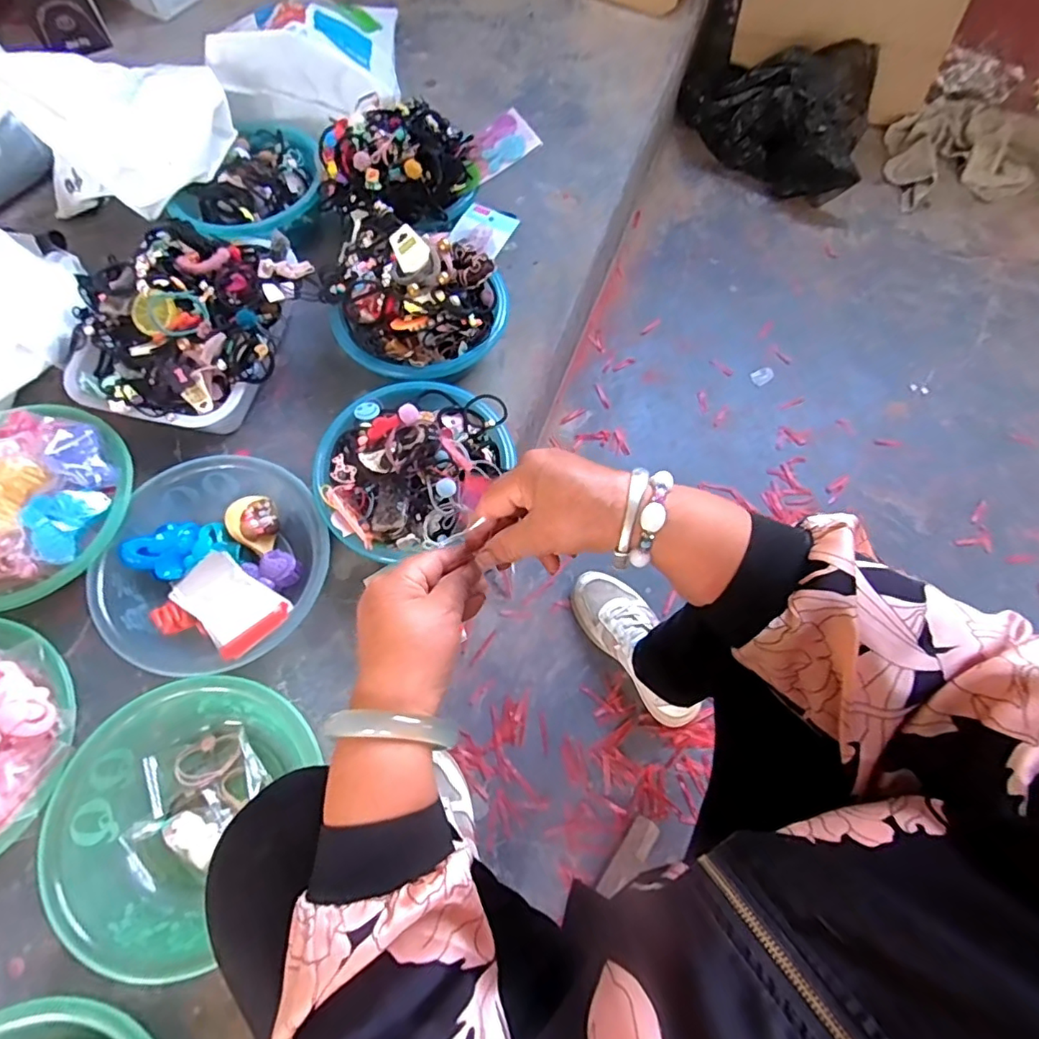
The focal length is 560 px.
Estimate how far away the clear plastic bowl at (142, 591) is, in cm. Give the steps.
Edge pixels: (87, 571), (328, 571)
Physical span ≈ 26.5 cm
Apparent span = 328 - 87 = 241 px
Depth = focal length * physical span / apparent span = 560 * 26.5 / 241 = 61.6 cm
